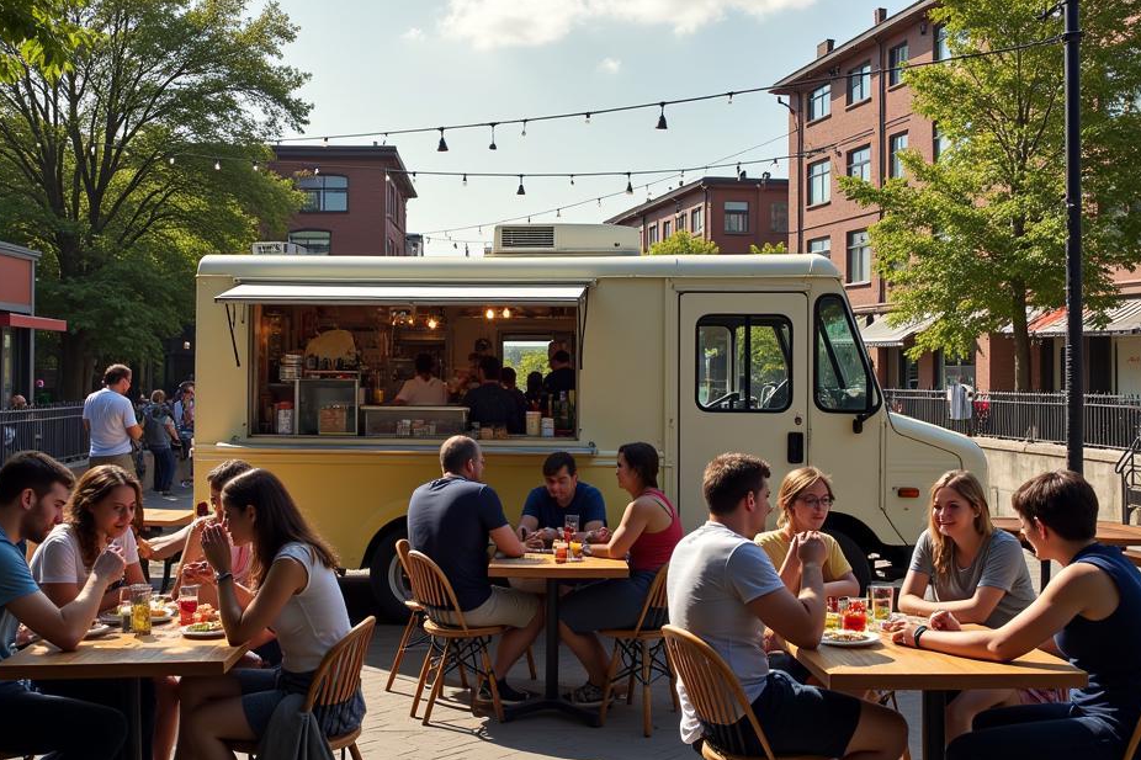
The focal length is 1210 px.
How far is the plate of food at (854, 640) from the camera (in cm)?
466.8
